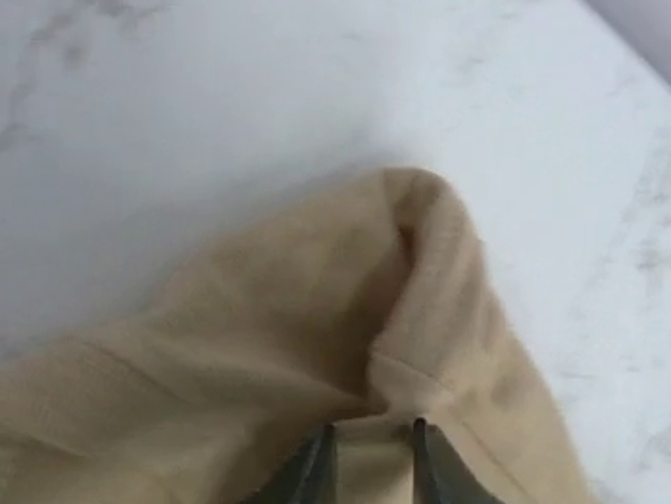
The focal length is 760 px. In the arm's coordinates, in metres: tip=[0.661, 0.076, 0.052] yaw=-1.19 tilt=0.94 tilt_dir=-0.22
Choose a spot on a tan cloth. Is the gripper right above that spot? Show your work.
Tan cloth: at (91, 453)
Going straight down, the gripper lands at: (368, 439)
Error right in the image ≈ -0.049 m
Error up in the image ≈ 0.004 m
Image right, in the arm's axes = (cos(yaw), sin(yaw)) = (cos(-1.19), sin(-1.19)) = (0.372, -0.928)
Image up, in the arm's axes = (-sin(yaw), cos(yaw)) = (0.928, 0.372)
Move = error right · image right + error up · image up = -0.049 · (0.372, -0.928) + 0.004 · (0.928, 0.372) = (-0.015, 0.047) m
Target = tip + move = (0.661, 0.076) + (-0.015, 0.047) = (0.646, 0.123) m
Length of the move = √((-0.015)² + 0.047²) = 0.049 m
Lined up (within 0.02 m)? 0.049 ≥ 0.02, so no
